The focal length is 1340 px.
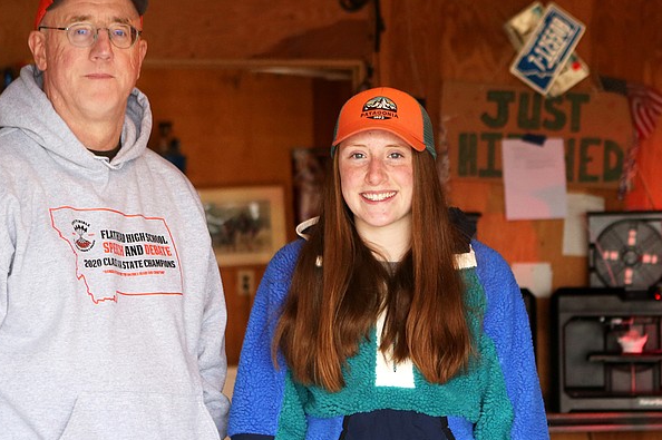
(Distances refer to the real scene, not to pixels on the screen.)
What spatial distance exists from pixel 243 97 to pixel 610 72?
278 cm

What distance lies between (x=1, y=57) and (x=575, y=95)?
81.7 inches

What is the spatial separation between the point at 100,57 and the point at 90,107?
8cm

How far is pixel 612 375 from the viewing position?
4491 mm

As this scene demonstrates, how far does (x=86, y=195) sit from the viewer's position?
7.21 ft

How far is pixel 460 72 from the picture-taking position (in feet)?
16.2

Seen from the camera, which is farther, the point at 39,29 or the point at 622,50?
the point at 622,50

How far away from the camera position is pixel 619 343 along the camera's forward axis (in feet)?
14.7

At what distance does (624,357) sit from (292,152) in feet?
10.6

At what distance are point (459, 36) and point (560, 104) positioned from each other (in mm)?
449

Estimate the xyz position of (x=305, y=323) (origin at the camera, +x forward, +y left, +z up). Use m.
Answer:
(2.17, 0.04, -0.17)

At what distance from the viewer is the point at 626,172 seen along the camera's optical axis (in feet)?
16.3

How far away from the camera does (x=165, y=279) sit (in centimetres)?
223

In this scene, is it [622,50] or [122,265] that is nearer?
[122,265]

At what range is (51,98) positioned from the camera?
7.43ft

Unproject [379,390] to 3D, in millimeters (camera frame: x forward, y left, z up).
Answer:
(2144, -77, -273)

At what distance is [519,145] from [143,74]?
104 inches

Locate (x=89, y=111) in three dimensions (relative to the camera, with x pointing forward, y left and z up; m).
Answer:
(2.22, 0.39, 0.17)

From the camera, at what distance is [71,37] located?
222 cm

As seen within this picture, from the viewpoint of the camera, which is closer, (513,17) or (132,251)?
(132,251)

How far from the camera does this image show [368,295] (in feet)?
7.21
